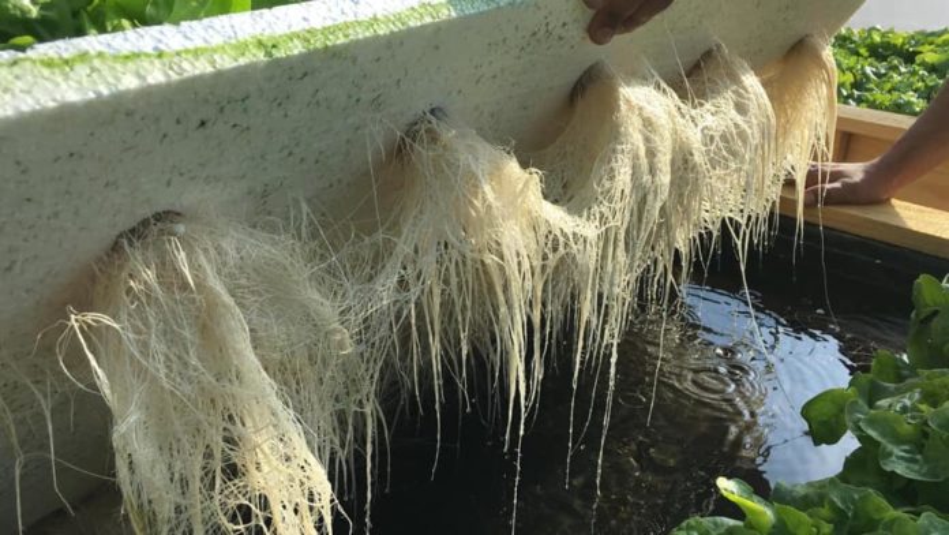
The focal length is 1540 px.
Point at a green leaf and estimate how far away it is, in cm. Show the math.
Location: (828, 415)
Edge pixels: (816, 442), (839, 389)
Apparent span = √((839 − 816)² + (442 − 389)²) = 58 px
Real span ≈ 6.5 cm
Distance from the camera = focal length × real span ÷ apparent span = 1540 × 6.5 ÷ 58 = 172.6 cm
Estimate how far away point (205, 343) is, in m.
1.62
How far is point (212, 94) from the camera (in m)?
1.56
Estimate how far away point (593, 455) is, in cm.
208.7
